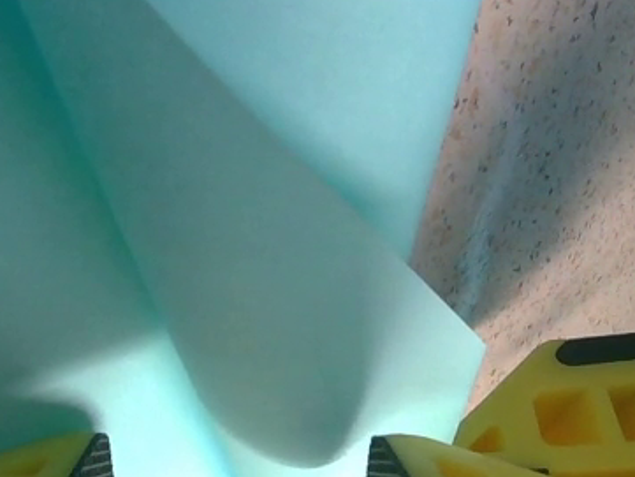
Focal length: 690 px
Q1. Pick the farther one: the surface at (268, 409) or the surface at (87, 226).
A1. the surface at (268, 409)

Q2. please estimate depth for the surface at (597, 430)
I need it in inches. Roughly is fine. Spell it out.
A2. five inches

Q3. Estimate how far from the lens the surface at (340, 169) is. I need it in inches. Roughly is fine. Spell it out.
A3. four inches

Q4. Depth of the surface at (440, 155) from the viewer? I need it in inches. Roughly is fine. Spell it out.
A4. five inches

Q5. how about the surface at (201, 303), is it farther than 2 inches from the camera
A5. yes

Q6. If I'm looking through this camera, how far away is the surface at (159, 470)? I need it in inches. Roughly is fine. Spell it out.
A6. four inches

